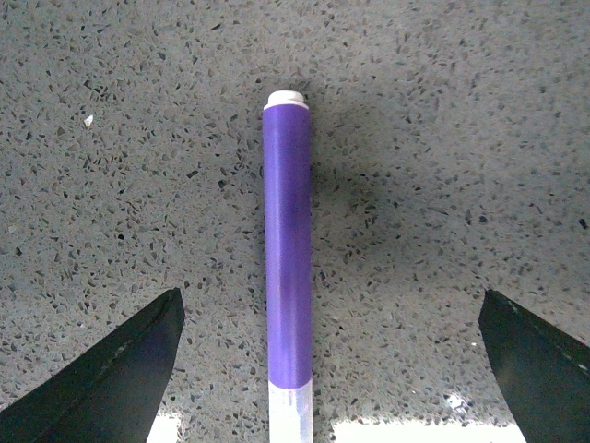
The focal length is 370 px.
- Give the two-axis move, ignoring depth, that centers the gripper on the purple pen at <286, 114>. [cm]
- 1.2 cm to the left and 4.2 cm up
- fingertips to the purple pen at <286, 114>, forward component along the tool axis only (cm)?
- 4.1 cm
